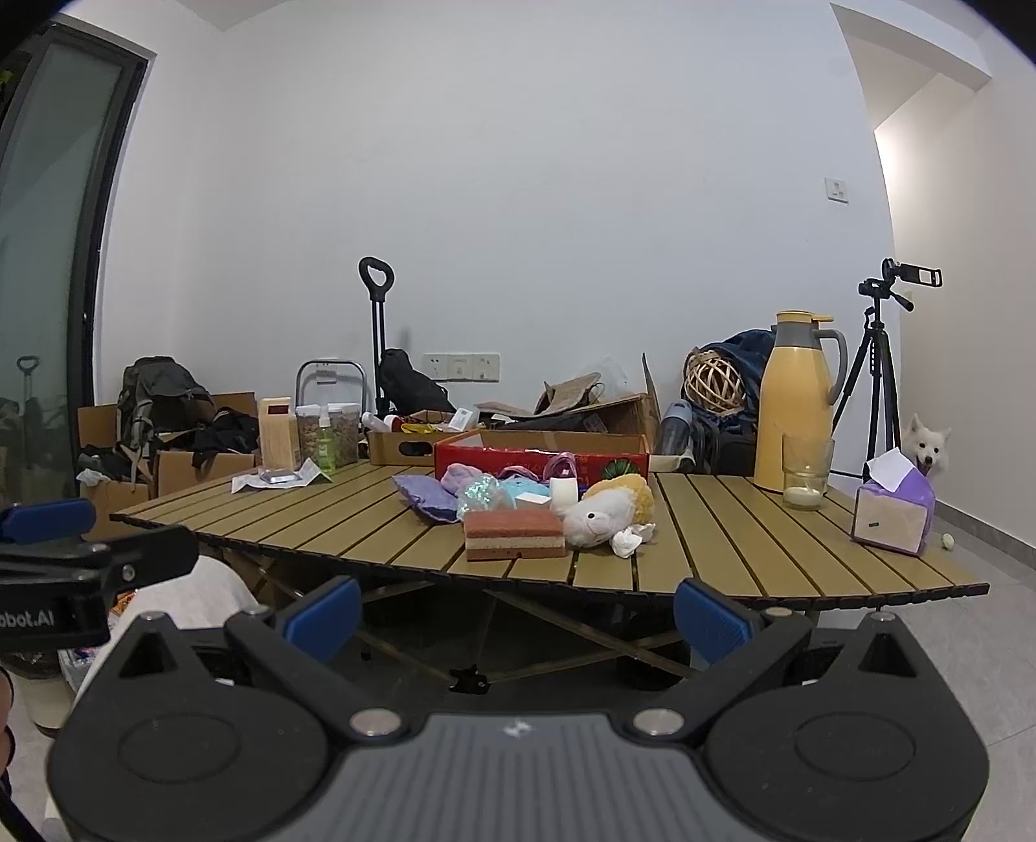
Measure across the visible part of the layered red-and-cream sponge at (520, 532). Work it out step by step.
True size ≈ 9.6 cm
Edge pixels: (464, 535), (562, 530)
Apparent size = √((562 - 464)² + (535 - 530)²) = 98 px
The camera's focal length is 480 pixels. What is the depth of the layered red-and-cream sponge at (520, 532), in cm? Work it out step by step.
Distance from the camera = focal length · true size / apparent size = 480 · 9.6 / 98 = 47.0 cm
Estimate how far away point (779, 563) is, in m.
0.44
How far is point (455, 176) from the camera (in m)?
1.38
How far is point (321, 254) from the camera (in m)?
1.51
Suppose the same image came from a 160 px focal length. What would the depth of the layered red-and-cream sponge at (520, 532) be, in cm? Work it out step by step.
Distance from the camera = focal length · true size / apparent size = 160 · 9.6 / 98 = 15.7 cm
